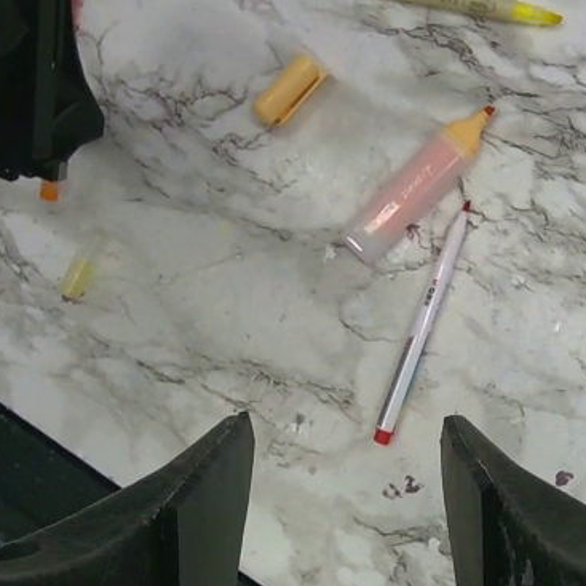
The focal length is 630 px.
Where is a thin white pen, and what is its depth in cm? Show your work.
Location: (433, 297)
Endpoints: (378, 443), (469, 202)
Size in the image = sqrt((469 - 378)^2 + (443 - 202)^2) = 258 px
Physical size ≈ 13.5 cm
Depth = focal length * physical size / size in the image = 630 * 13.5 / 258 = 33.0 cm
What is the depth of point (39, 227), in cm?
36.5
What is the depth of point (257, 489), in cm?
34.7
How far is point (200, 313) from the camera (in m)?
0.352
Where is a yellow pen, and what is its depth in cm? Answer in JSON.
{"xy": [476, 2], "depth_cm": 32.4}
